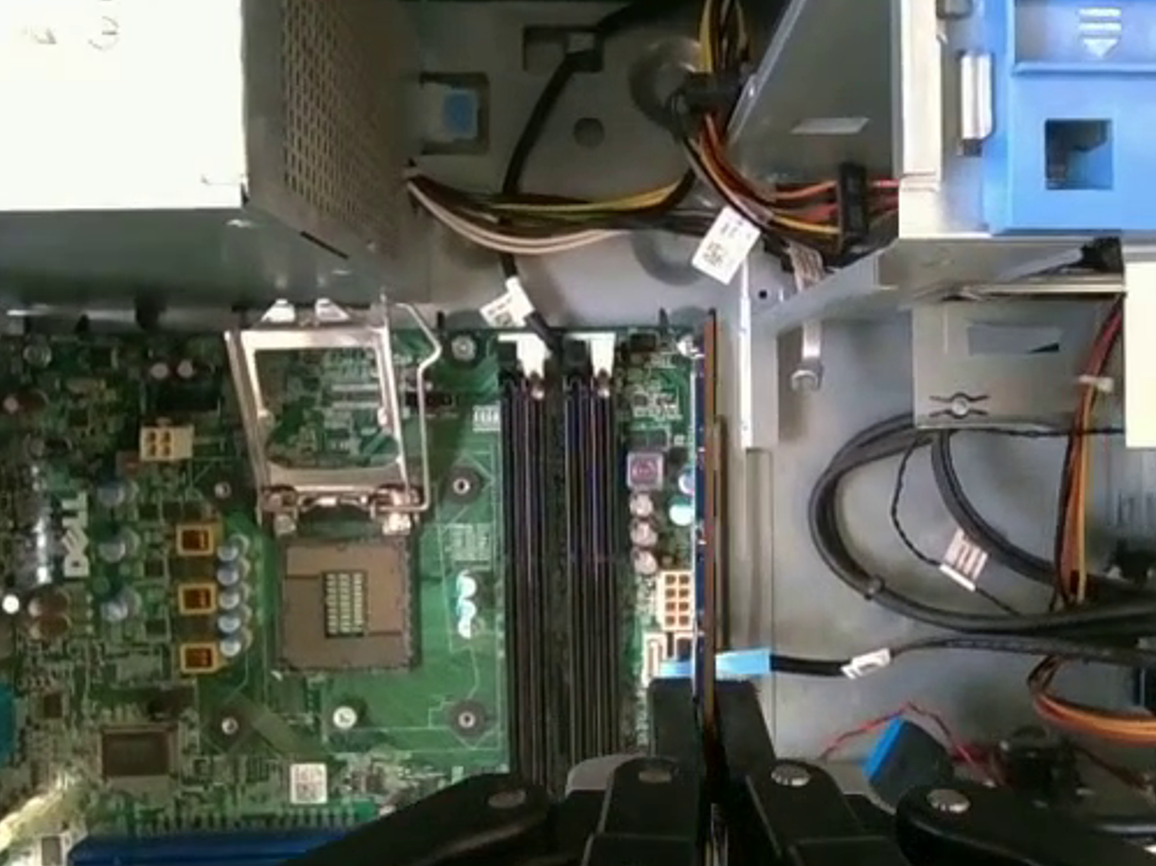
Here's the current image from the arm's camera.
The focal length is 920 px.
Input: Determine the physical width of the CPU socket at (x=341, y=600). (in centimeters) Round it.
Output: 4 centimeters
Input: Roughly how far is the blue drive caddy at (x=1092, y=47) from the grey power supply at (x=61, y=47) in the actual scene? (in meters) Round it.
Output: 0.16 meters
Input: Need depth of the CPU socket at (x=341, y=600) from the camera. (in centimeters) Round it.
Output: 29 centimeters
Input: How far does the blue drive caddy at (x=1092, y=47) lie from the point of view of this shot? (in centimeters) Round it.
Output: 14 centimeters
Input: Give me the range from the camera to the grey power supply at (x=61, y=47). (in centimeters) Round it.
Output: 14 centimeters
